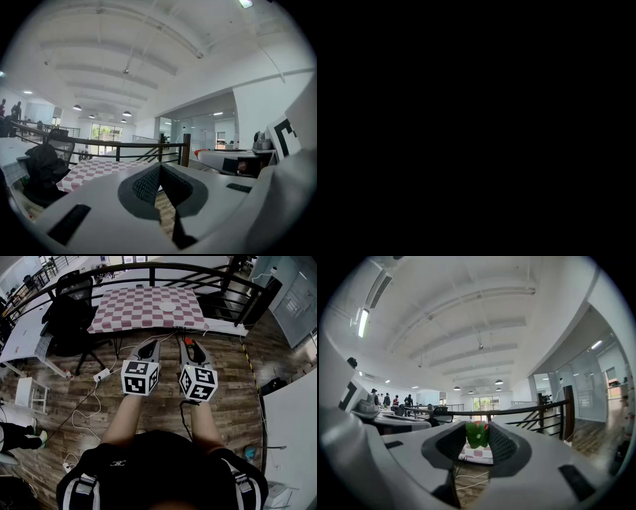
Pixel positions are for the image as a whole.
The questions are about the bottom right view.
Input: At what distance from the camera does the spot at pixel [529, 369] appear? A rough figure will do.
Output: 2.73 m.
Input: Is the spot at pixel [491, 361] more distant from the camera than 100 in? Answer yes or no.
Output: Yes.
